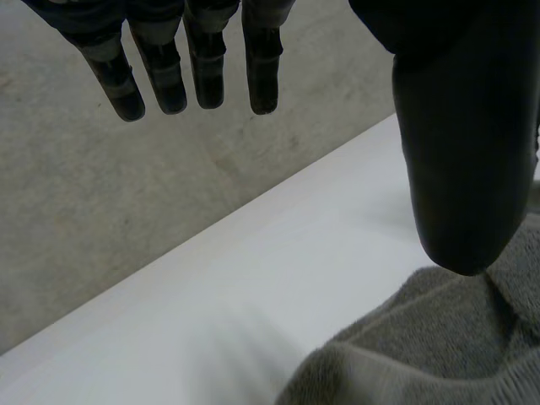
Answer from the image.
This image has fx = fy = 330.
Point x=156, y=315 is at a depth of 49.2 cm.
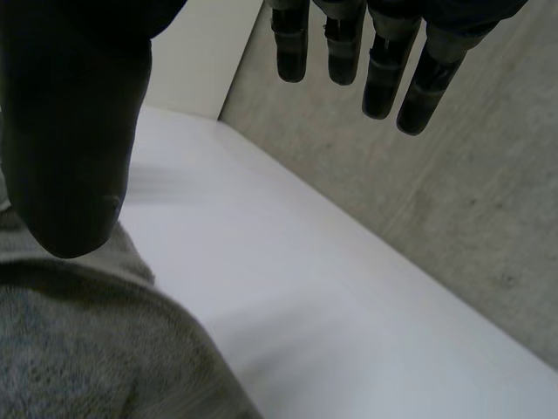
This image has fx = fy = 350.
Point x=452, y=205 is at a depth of 60.7 cm.
